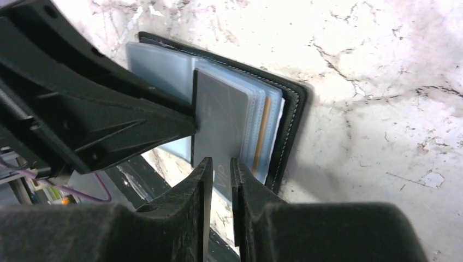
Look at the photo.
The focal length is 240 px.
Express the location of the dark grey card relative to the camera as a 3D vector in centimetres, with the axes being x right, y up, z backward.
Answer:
(-0.7, 1.9, -15.1)
